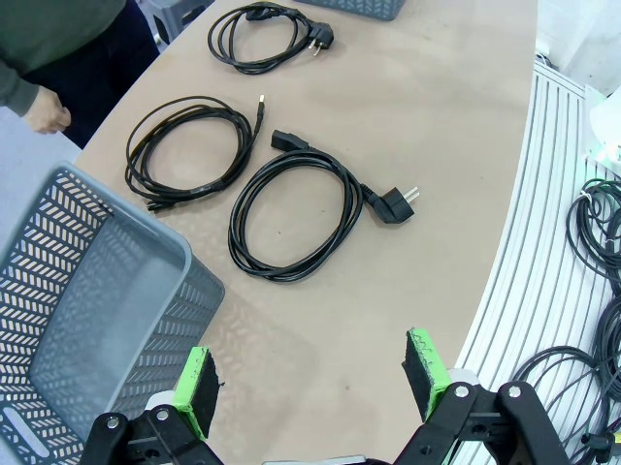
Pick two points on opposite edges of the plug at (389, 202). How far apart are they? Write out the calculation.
Physical size ~ 3.6 cm
Edge pixels: (389, 223), (390, 190)
Apparent size = sqrt((390 - 389)**2 + (223 - 190)**2) = 33 px
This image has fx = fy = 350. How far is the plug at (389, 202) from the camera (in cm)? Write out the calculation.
Distance from the camera = focal length * physical size / apparent size = 350 * 3.6 / 33 = 38.2 cm
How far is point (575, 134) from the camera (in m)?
0.58
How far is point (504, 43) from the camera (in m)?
0.48
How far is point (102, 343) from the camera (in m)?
0.36
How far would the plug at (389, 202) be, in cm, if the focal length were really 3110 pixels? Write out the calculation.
Distance from the camera = focal length * physical size / apparent size = 3110 * 3.6 / 33 = 339.3 cm
